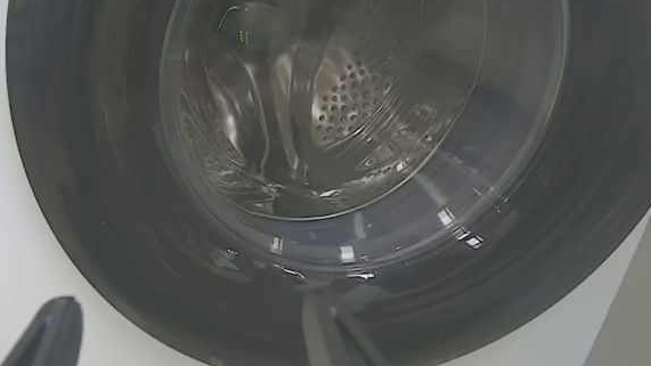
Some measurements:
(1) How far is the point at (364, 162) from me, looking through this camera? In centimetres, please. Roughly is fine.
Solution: 50 cm
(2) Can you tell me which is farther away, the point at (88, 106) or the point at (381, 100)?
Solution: the point at (381, 100)
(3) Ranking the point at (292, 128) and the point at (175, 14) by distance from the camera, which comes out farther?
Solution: the point at (292, 128)
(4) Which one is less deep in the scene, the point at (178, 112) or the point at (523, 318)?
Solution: the point at (178, 112)
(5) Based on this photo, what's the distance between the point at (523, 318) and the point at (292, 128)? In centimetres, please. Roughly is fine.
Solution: 25 cm
